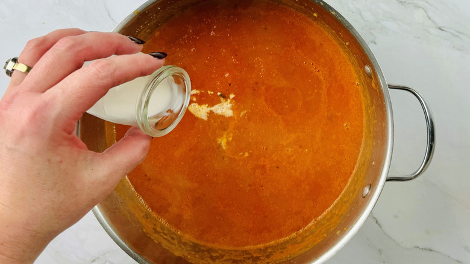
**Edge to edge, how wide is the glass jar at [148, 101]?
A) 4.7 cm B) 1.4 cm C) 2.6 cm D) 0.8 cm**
A)

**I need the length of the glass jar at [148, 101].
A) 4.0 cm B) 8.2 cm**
B)

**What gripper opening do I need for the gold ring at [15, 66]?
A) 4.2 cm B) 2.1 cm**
B)

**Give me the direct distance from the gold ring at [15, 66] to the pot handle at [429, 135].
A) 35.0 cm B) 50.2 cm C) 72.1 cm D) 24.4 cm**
A)

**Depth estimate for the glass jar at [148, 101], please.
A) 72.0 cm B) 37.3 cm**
B)

